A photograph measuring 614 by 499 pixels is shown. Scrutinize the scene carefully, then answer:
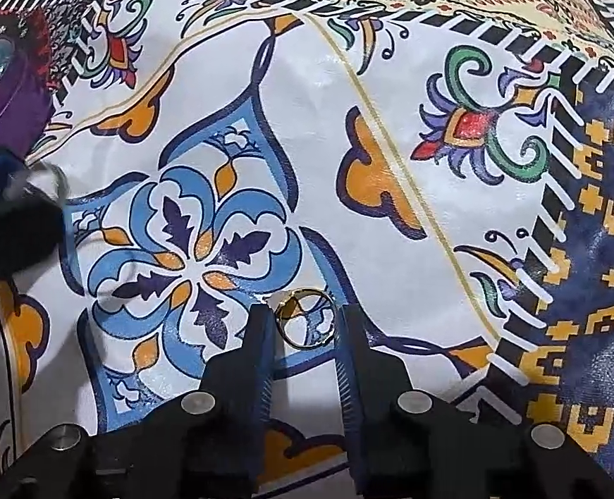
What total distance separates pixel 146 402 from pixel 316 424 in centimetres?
4.8

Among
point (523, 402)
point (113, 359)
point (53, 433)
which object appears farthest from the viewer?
point (113, 359)

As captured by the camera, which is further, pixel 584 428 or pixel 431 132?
pixel 431 132

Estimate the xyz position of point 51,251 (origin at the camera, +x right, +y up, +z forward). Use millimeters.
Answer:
(-60, -1, 91)

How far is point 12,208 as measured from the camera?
0.080m

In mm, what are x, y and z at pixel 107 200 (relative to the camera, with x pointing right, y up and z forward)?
(-70, 16, 141)

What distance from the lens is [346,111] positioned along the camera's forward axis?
0.421 feet

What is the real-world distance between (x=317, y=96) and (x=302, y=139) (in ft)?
0.047

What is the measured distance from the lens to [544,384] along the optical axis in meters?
0.095

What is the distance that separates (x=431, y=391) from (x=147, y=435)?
7.3 centimetres

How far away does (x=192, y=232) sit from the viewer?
0.445 feet

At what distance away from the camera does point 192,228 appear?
13.6cm

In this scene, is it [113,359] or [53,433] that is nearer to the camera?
[53,433]

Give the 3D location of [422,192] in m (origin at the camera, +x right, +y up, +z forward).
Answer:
(0.034, 0.016, 0.125)

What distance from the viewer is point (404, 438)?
0.246 ft

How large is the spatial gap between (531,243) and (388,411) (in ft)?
0.230

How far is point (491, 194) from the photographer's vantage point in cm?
12.0

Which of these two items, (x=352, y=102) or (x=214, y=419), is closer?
(x=214, y=419)

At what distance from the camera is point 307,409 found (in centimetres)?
11.4

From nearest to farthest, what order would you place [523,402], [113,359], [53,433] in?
[53,433] → [523,402] → [113,359]

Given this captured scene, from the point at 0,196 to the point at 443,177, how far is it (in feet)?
0.418

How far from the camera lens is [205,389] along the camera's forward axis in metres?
0.086

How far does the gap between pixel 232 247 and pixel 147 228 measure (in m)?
0.031
